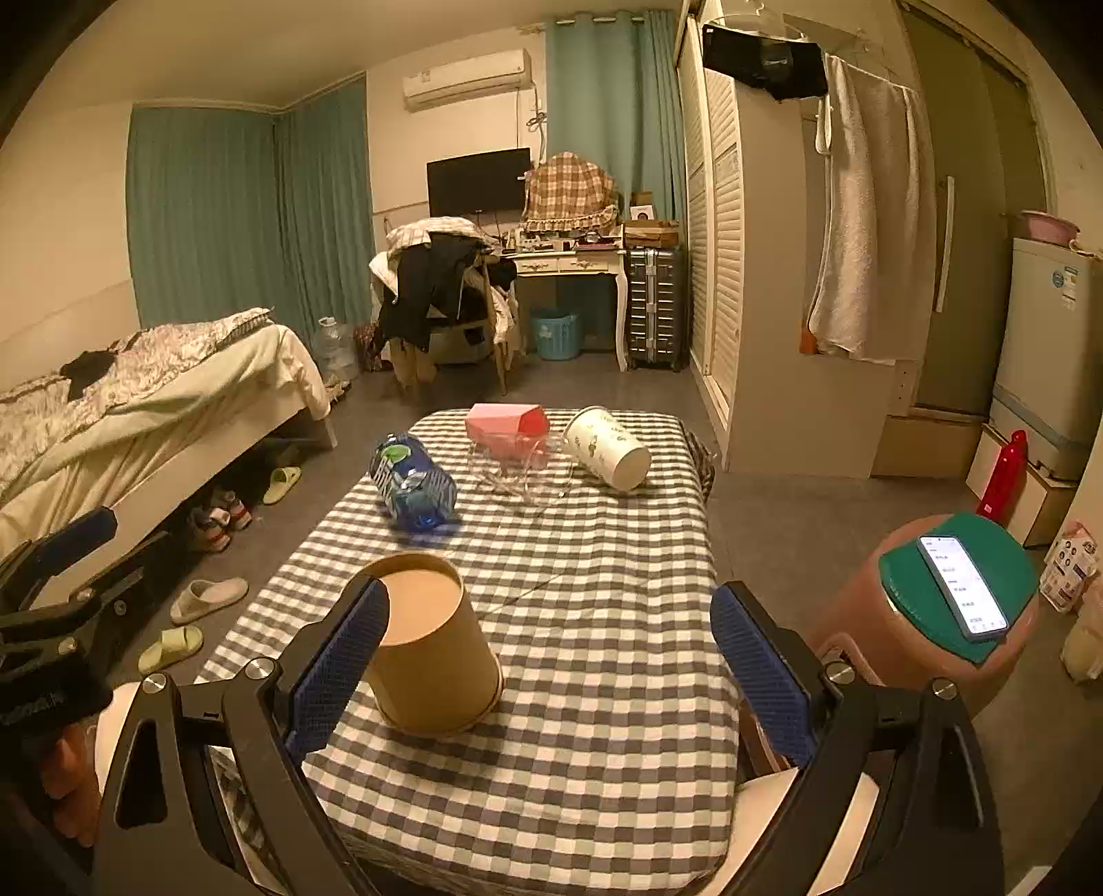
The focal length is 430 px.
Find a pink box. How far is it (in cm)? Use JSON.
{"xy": [507, 431], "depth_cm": 49.7}
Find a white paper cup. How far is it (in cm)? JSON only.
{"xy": [599, 443], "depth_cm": 43.5}
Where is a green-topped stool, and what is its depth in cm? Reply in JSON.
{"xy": [886, 626], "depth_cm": 31.2}
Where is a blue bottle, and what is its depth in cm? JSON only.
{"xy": [419, 493], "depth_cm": 38.2}
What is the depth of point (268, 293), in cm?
282.1
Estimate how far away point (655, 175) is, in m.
2.178
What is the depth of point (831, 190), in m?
0.854
